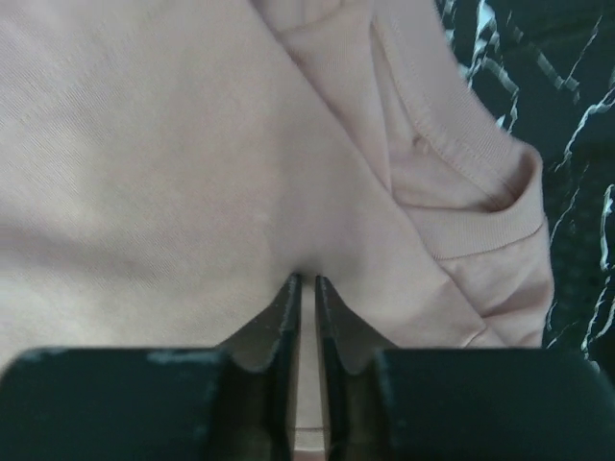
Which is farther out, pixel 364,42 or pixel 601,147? pixel 601,147
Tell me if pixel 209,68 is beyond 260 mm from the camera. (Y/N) N
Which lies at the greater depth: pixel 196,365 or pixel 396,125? pixel 396,125
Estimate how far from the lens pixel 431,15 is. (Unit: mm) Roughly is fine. 136 mm
